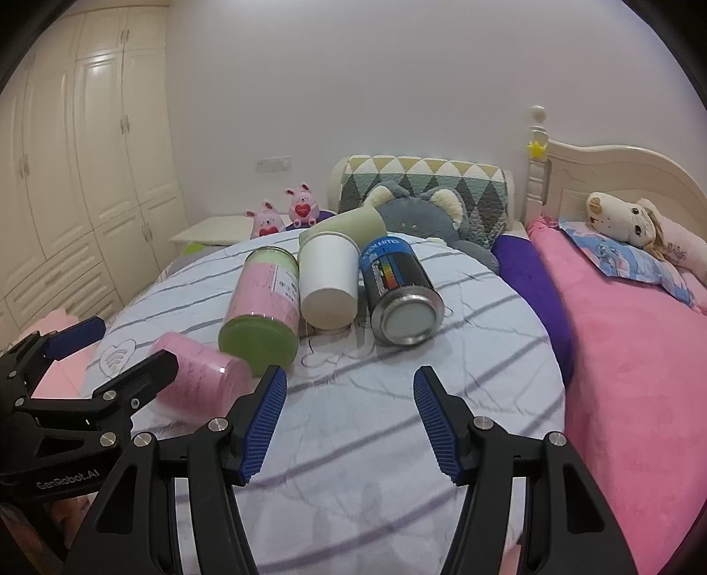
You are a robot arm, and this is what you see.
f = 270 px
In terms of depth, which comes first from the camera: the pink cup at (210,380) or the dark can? The pink cup is nearer.
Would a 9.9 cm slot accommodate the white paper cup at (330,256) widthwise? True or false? true
